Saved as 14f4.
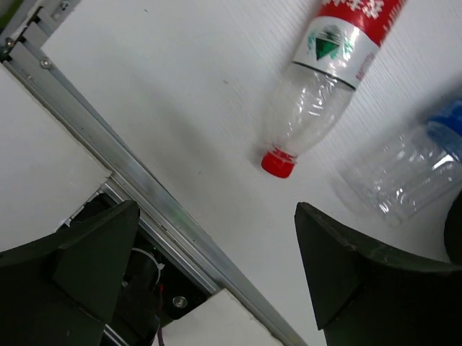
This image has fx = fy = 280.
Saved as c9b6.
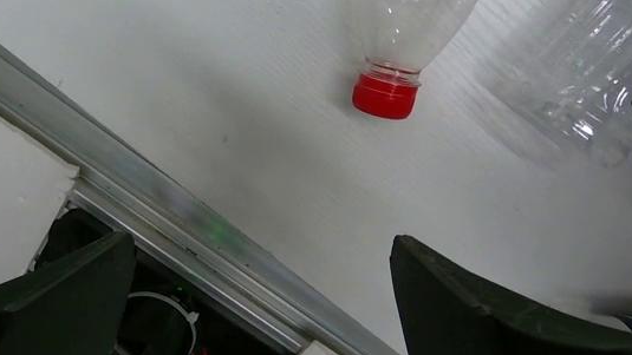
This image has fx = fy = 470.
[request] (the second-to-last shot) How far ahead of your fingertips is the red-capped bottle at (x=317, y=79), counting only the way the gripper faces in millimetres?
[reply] ~175 mm
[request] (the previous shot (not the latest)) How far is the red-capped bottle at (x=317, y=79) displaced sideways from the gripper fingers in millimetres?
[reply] 97 mm to the right
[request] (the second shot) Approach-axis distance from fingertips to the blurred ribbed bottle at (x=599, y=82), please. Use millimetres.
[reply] ~125 mm
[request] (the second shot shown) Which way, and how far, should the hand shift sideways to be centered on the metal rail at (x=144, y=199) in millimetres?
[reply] 88 mm to the left
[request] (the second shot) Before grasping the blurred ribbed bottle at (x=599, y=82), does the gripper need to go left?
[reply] No
